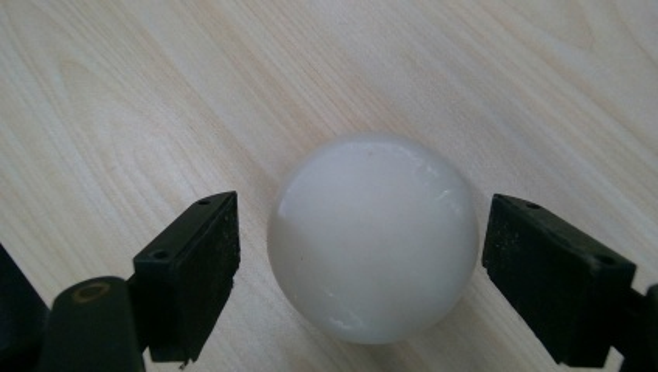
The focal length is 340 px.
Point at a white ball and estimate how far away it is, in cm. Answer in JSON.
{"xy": [373, 227], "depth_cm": 9.8}
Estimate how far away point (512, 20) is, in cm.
13.6
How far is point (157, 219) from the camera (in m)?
0.140
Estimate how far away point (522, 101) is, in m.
0.134
